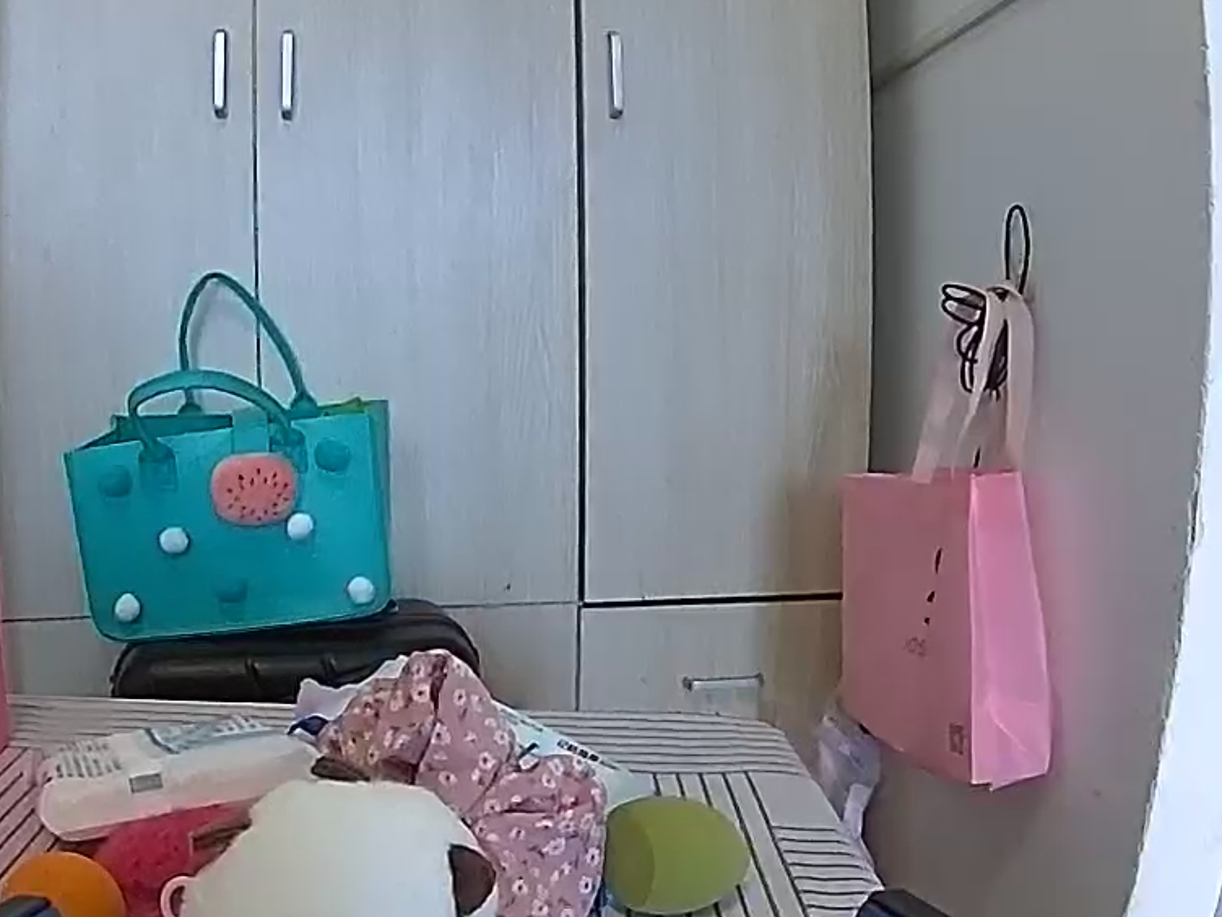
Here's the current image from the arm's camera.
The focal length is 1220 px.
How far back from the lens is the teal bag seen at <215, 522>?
Somewhere near 112.5 cm.
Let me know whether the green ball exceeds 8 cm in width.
No
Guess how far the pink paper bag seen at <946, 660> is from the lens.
It's 99.2 cm away.
